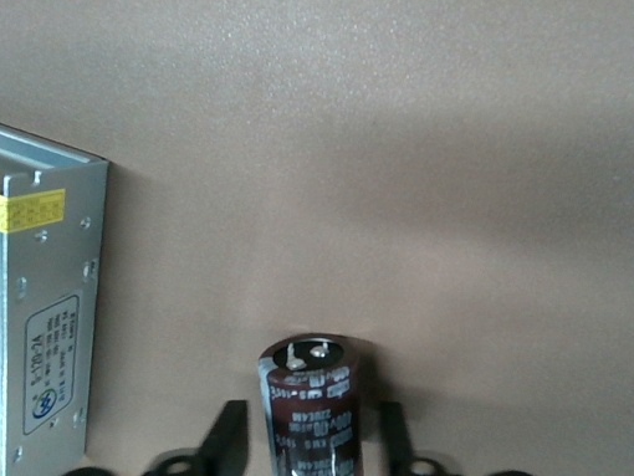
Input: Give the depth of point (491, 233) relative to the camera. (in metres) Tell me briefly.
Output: Point (491, 233) sits 0.133 metres from the camera.
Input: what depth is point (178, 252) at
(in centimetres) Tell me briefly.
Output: The camera sees point (178, 252) at a depth of 16.5 centimetres.
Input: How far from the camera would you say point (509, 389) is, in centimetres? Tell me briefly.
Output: Measured from the camera, point (509, 389) is 14.2 centimetres away.
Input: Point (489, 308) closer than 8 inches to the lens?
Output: Yep.
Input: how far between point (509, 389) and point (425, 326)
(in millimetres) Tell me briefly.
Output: The 3D distance between point (509, 389) and point (425, 326) comes to 32 millimetres.
